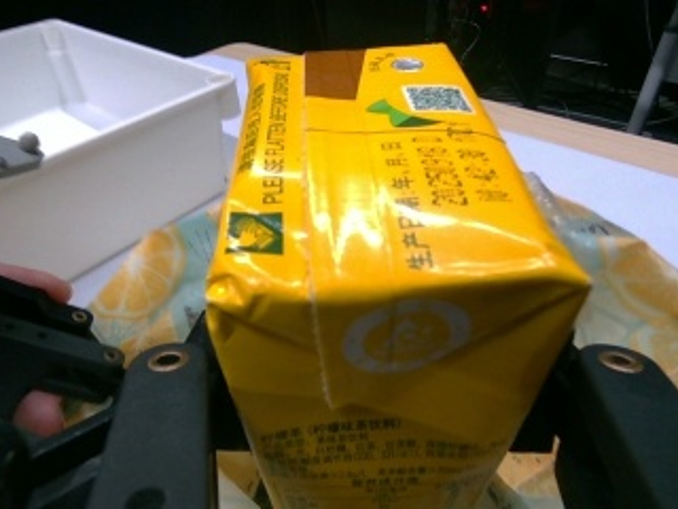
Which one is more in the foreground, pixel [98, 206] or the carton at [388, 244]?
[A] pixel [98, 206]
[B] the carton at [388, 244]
B
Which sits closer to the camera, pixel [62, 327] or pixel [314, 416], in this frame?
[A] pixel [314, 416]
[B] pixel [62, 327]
A
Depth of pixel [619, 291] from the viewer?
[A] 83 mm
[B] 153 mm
B
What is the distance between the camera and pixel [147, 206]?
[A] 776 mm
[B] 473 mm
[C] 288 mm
C
